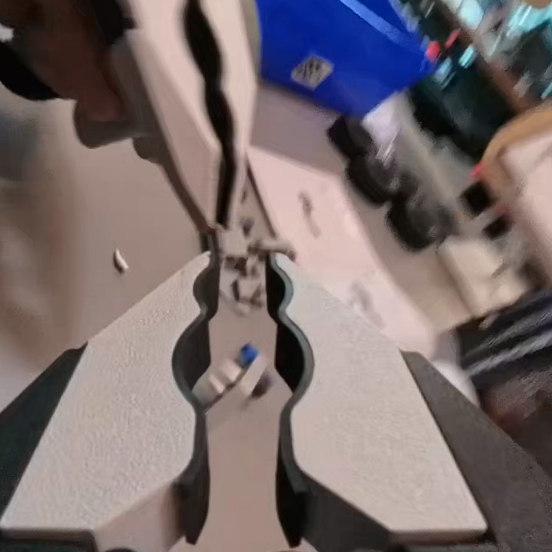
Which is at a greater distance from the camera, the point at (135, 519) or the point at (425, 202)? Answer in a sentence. The farther one is the point at (425, 202).
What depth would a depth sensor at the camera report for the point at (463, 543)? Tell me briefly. Around 6.3cm.
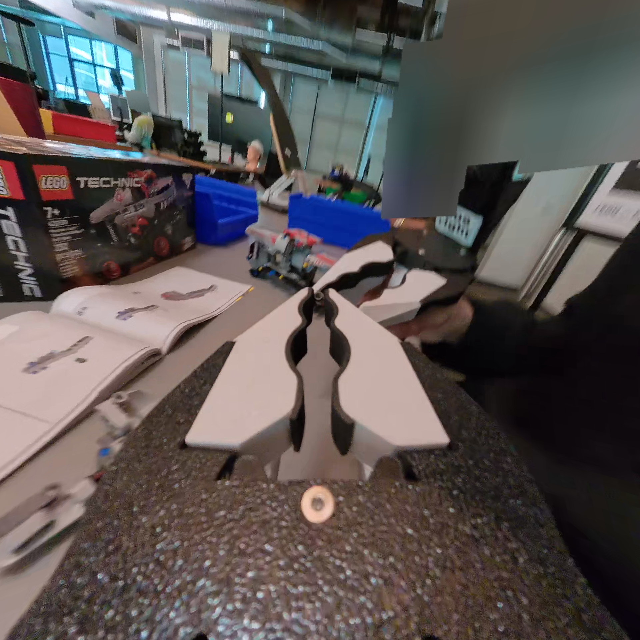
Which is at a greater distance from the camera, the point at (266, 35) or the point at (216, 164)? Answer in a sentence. The farther one is the point at (266, 35).
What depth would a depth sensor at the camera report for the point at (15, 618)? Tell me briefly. Around 10.8cm.
